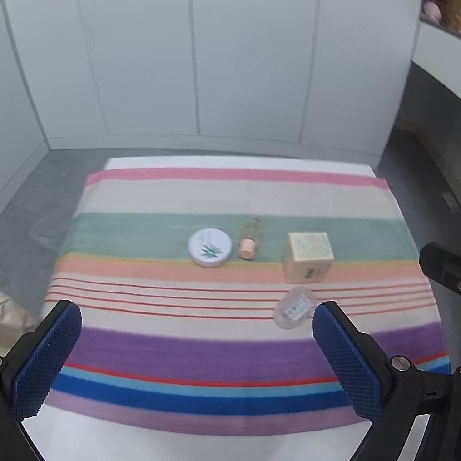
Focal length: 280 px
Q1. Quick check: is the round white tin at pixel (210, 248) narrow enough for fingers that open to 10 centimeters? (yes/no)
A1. Yes

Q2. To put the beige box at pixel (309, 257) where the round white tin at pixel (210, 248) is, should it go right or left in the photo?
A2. left

